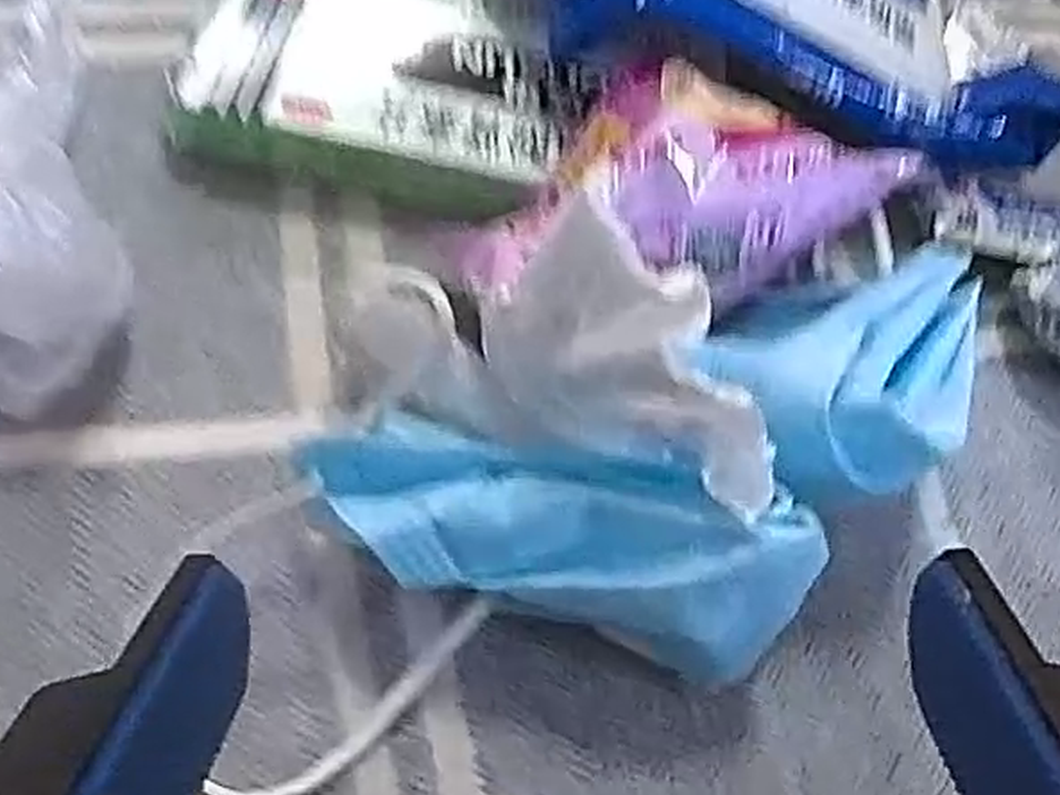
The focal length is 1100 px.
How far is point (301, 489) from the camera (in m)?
0.207
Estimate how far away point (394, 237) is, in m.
0.247
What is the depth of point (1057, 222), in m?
0.286
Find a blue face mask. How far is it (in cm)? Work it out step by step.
Location: (618, 547)
Opposite edges: (309, 444), (798, 606)
Apparent span = √((798 - 309)² + (606 - 444)²) = 515 px
Real span ≈ 8.8 cm
Depth = focal length × real span / apparent span = 1100 × 8.8 / 515 = 18.8 cm
